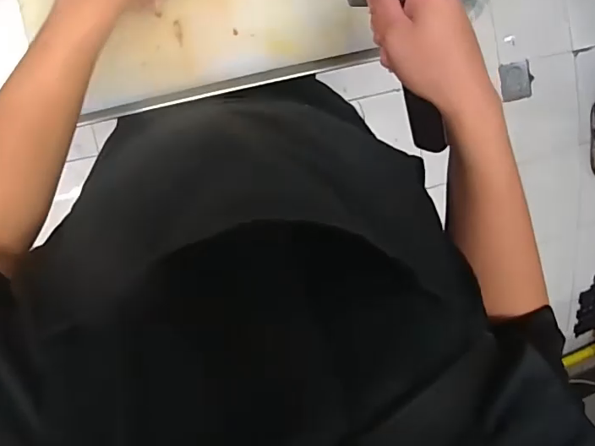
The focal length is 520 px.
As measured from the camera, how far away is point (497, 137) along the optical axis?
361 mm

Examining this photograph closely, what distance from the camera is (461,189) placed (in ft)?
1.251

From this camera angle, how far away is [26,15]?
450 millimetres

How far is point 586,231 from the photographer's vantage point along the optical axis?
164.5 cm

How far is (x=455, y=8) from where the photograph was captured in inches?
13.11

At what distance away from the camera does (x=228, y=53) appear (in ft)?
1.630

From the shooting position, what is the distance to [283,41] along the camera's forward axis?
19.81 inches

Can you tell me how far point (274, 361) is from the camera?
0.190 meters

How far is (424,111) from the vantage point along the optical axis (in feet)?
1.372
